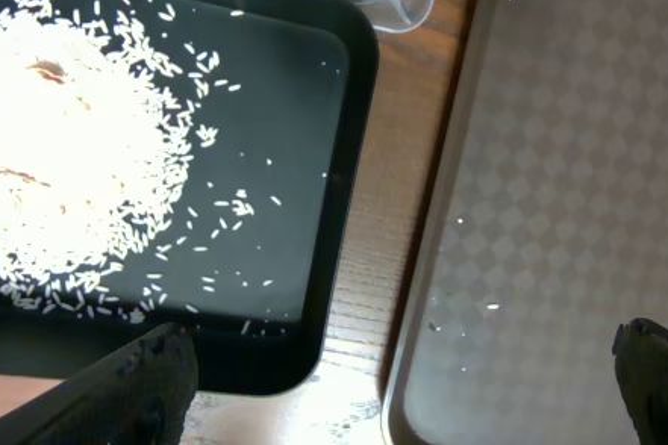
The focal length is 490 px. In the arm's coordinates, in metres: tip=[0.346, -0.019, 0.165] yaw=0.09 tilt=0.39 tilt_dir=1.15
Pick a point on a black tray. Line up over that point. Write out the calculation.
Black tray: pixel (299, 49)
Spot straight below the gripper: (336, 200)
Error right in the picture ≈ -0.019 m
Error up in the picture ≈ 0.077 m
Picture right, in the arm's axes = (cos(yaw), sin(yaw)) = (cos(0.09), sin(0.09)) = (0.996, 0.090)
Picture up, in the arm's axes = (-sin(yaw), cos(yaw)) = (-0.090, 0.996)
Move = error right * picture right + error up * picture up = -0.019 * (0.996, 0.090) + 0.077 * (-0.090, 0.996) = (-0.026, 0.075) m
New position = tip + move = (0.346, -0.019) + (-0.026, 0.075) = (0.320, 0.056) m
Distance to move = sqrt((-0.026)^2 + 0.075^2) = 0.079 m
Already lined up (within 0.02 m)? 0.079 >= 0.02, so no
